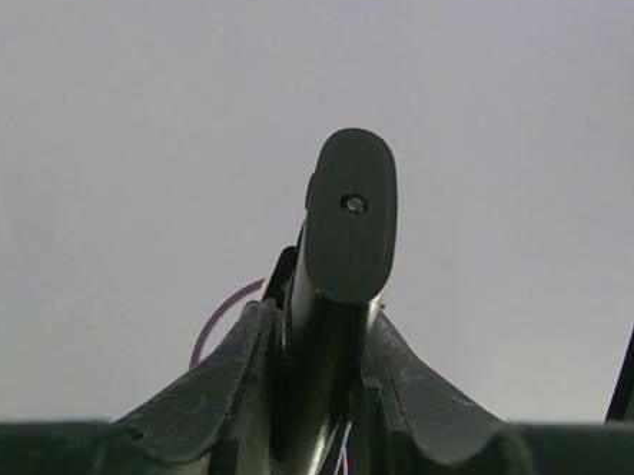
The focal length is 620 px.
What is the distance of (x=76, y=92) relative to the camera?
64.2cm

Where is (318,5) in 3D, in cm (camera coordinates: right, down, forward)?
(0.2, -25.5, 67.5)

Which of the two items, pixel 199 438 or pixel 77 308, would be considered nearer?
pixel 199 438

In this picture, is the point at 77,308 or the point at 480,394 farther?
the point at 480,394

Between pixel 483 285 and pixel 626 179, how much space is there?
23.7 centimetres

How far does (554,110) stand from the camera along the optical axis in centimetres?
75.4

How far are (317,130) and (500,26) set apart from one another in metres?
0.251

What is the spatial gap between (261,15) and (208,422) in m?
0.646

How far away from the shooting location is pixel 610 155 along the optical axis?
783 millimetres

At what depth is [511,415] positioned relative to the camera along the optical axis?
0.838 m

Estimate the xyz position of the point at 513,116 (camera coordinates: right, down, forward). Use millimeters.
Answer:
(240, -148, 746)

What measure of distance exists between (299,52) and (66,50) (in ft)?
0.797

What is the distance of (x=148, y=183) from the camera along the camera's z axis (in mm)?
678

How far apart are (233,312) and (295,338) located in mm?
637

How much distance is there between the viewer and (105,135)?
657 millimetres

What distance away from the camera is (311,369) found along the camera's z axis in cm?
10.5

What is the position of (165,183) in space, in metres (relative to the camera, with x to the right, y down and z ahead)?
(-0.167, -0.059, 0.682)

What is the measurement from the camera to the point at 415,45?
705 millimetres

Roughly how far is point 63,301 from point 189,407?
0.660m

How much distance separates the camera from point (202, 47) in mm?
660

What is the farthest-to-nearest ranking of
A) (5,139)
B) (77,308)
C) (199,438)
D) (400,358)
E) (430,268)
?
(430,268) → (77,308) → (5,139) → (400,358) → (199,438)

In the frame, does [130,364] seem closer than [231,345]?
No

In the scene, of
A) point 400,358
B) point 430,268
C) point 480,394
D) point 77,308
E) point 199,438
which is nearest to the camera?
point 199,438
